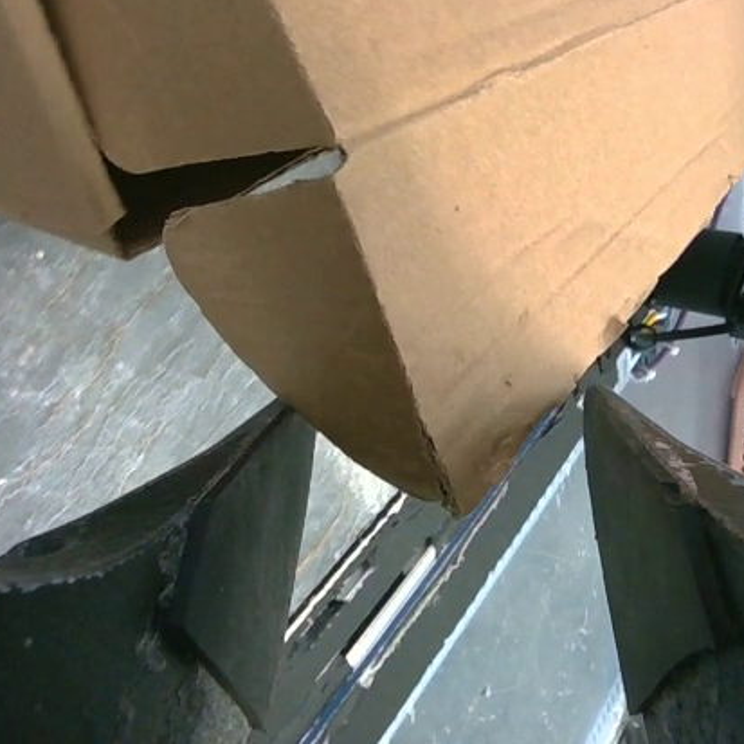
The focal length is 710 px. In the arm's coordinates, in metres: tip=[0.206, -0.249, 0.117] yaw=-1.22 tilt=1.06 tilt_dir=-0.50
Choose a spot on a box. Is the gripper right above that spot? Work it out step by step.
Box: at (404, 96)
Going straight down, the gripper lands at: (154, 321)
Offset right in the picture ≈ -0.035 m, ignoring height (the point only appears right of the landing spot because of the viewpoint)
Offset up in the picture ≈ 0.061 m
Picture right, in the arm's axes = (cos(yaw), sin(yaw)) = (cos(-1.22), sin(-1.22)) = (0.344, -0.939)
Picture up, in the arm's axes = (-sin(yaw), cos(yaw)) = (0.939, 0.344)
Move = offset right × picture right + offset up × picture up = -0.035 × (0.344, -0.939) + 0.061 × (0.939, 0.344) = (0.045, 0.054) m
New position = tip + move = (0.206, -0.249) + (0.045, 0.054) = (0.251, -0.195) m
Length of the move = √(0.045² + 0.054²) = 0.070 m
Lined up (within 0.02 m)? 0.070 ≥ 0.02, so no
